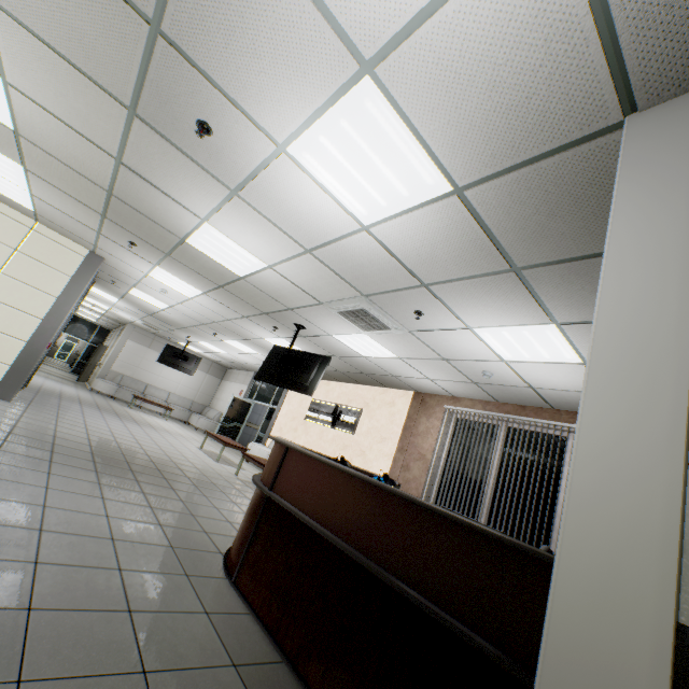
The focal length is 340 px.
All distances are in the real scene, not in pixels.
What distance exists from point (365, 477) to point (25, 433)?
17.5 ft

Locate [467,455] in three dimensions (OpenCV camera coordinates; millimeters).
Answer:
(2506, 2265, 7004)

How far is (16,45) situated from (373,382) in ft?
26.5

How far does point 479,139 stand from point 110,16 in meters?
2.50

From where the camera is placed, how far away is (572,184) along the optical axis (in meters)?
2.16

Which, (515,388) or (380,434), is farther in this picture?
(380,434)

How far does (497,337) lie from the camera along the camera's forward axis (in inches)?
172

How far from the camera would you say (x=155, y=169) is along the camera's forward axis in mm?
3645

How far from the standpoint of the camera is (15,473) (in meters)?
3.41

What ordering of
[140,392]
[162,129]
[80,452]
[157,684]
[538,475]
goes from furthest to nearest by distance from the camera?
[140,392] > [538,475] > [80,452] > [162,129] > [157,684]

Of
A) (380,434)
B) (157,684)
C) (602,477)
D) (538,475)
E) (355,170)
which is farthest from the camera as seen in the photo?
(380,434)

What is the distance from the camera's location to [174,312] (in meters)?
10.1

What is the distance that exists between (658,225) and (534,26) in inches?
41.0

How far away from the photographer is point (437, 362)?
5.99 m

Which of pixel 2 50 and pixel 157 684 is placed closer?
pixel 157 684

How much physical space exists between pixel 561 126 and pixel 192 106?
8.46ft

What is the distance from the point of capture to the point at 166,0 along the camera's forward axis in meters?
2.02

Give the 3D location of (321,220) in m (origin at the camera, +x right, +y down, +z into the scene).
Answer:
(-0.23, -1.24, 3.42)

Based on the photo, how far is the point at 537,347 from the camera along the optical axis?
423 cm

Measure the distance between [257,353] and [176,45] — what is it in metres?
9.59

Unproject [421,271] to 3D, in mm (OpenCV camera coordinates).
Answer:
(811, -765, 3629)

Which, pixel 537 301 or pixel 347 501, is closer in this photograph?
pixel 347 501

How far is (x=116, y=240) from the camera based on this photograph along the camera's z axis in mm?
6121
